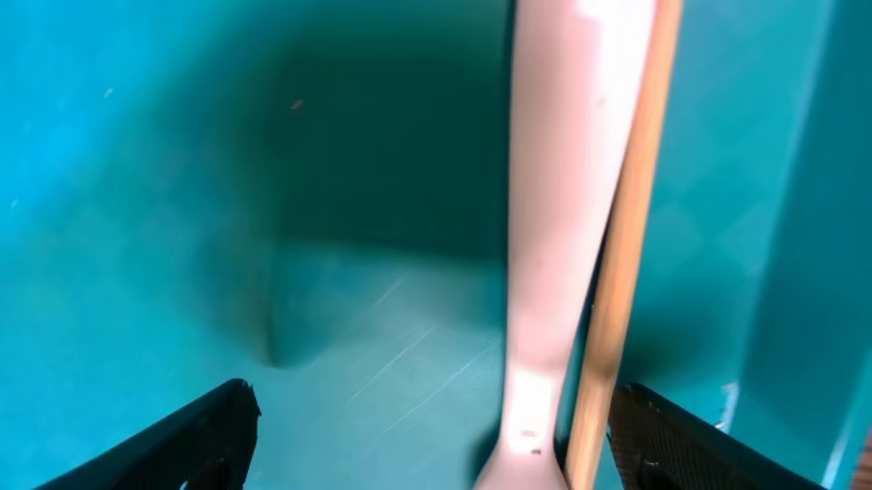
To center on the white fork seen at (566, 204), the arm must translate right.
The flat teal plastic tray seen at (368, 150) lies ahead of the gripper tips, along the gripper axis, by 1.9 centimetres.
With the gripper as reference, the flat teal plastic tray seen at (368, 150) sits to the left.
